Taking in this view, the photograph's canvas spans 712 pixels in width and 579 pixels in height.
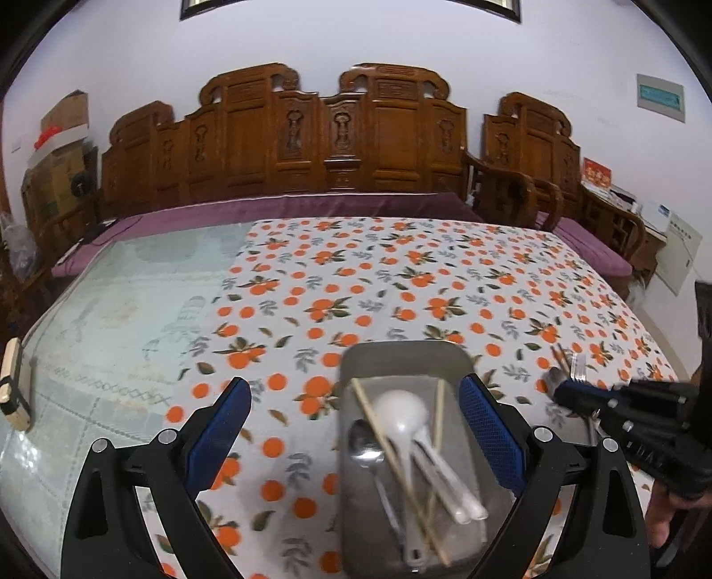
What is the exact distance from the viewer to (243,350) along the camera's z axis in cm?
30.5

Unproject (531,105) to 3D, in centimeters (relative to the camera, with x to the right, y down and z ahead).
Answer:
(93.8, -105.0, 93.5)

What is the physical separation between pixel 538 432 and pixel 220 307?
15.47 inches

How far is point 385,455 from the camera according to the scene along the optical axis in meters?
0.207

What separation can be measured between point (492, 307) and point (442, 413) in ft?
0.683

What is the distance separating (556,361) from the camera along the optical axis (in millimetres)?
291

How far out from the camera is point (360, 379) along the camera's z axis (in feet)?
0.906

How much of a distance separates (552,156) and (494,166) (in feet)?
2.181

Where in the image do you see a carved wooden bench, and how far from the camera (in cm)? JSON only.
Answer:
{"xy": [311, 133], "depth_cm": 106.1}

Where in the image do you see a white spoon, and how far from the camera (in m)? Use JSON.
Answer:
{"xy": [402, 411], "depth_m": 0.223}

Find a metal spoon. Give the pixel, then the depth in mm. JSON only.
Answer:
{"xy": [363, 440], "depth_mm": 216}

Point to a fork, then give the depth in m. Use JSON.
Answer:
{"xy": [578, 364], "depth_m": 0.281}

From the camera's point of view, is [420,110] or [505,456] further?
[420,110]

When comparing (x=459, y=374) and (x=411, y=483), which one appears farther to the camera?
(x=459, y=374)

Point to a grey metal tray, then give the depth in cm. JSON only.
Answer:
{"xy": [356, 356], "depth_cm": 25.1}

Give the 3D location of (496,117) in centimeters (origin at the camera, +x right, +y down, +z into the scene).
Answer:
(71.2, -93.5, 101.2)

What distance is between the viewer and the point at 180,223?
3.122ft

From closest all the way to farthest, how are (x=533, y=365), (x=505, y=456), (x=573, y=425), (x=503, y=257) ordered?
(x=505, y=456) < (x=573, y=425) < (x=533, y=365) < (x=503, y=257)

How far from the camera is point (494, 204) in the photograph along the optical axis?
2.897 feet

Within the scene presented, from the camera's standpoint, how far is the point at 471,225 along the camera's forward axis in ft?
2.062

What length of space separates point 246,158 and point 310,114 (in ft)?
1.195

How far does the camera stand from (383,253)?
0.489 metres
